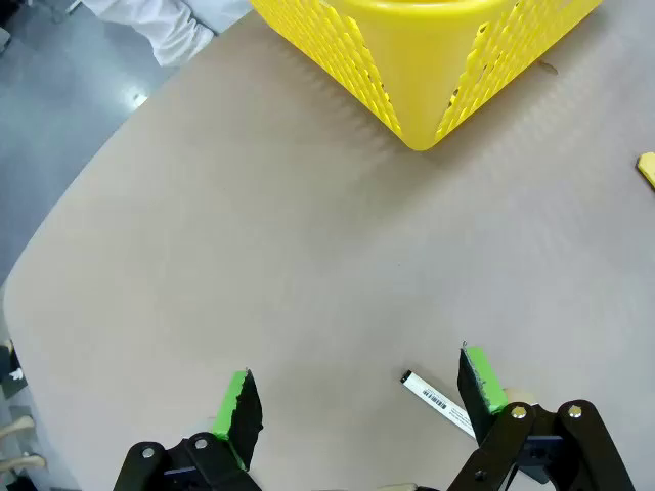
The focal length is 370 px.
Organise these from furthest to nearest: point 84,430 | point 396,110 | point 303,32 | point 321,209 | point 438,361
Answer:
1. point 84,430
2. point 321,209
3. point 438,361
4. point 303,32
5. point 396,110

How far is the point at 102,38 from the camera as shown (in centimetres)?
165.8

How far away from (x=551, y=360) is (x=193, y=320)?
0.259 m

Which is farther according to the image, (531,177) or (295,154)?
(295,154)

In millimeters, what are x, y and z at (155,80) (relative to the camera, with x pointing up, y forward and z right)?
(781, 1468, -784)

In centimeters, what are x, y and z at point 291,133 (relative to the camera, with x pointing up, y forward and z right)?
(8.8, 27.2, -2.6)

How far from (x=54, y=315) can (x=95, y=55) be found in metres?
2.068

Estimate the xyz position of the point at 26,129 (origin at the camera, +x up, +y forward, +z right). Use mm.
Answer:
(760, 1711, -1893)

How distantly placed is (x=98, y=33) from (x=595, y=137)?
2.482 metres

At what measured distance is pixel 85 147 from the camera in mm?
1518

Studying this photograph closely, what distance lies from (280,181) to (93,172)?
207mm

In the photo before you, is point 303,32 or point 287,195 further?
point 287,195

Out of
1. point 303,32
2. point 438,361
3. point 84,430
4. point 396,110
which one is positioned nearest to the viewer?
point 396,110

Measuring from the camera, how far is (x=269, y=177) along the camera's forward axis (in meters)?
0.270

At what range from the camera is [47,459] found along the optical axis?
1208 mm

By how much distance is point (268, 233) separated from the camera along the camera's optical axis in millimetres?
264

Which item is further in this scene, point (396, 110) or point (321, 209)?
point (321, 209)

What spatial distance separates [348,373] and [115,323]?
206 millimetres

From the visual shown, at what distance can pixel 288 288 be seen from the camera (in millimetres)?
255

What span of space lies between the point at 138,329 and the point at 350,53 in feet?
0.856

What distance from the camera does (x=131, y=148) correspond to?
30.8cm

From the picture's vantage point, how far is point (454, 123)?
21.9 centimetres

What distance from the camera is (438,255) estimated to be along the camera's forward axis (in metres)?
0.237
